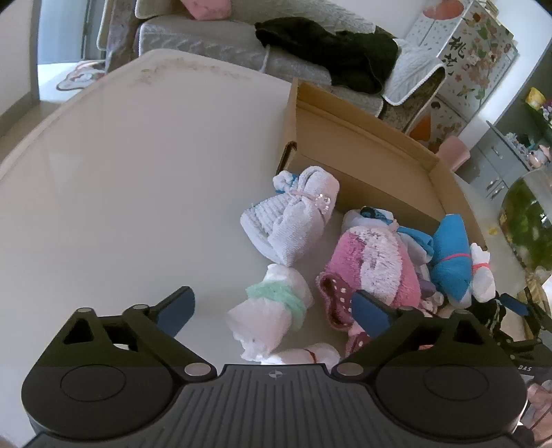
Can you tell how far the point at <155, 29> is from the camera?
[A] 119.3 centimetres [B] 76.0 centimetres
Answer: [B] 76.0 centimetres
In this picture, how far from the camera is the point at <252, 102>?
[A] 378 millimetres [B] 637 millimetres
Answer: [A] 378 millimetres
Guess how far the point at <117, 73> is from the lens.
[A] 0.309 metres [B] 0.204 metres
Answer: [A] 0.309 metres
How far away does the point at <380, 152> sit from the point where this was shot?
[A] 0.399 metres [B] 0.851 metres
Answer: [A] 0.399 metres
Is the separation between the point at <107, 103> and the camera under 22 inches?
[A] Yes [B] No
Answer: [A] Yes
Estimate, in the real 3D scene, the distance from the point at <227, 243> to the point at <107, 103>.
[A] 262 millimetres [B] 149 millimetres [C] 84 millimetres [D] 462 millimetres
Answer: [A] 262 millimetres
